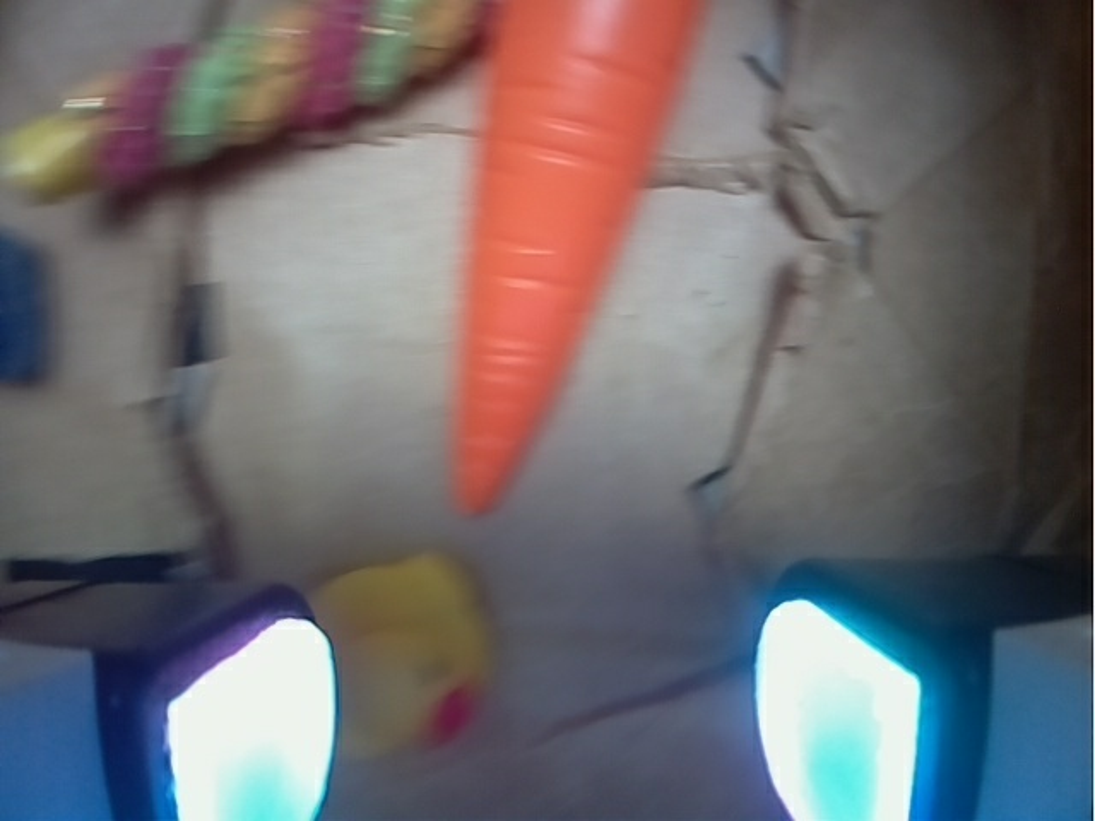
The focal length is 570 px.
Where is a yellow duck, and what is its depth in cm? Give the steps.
Pixel: (402, 650)
Endpoints: (387, 563), (429, 743)
Apparent span = sqrt((429 - 387)^2 + (743 - 563)^2) = 185 px
Physical span ≈ 3.0 cm
Distance from the camera = focal length * physical span / apparent span = 570 * 3.0 / 185 = 9.2 cm
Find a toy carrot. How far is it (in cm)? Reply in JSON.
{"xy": [556, 224], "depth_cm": 8.0}
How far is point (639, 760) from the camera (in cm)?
11.3
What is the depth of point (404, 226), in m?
0.098
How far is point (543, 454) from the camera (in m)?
0.103
